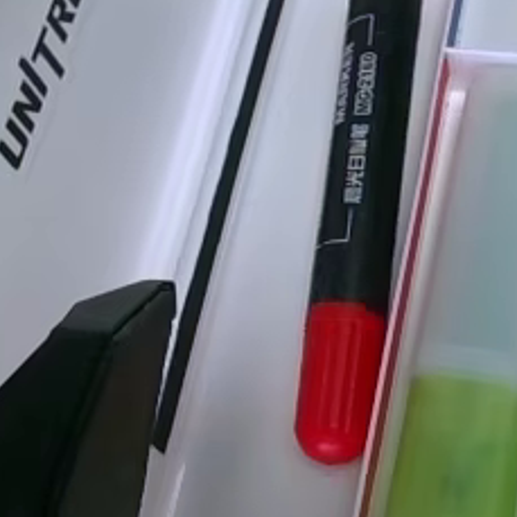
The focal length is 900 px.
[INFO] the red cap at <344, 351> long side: 1.4 inches
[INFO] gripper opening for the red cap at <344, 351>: 0.6 inches
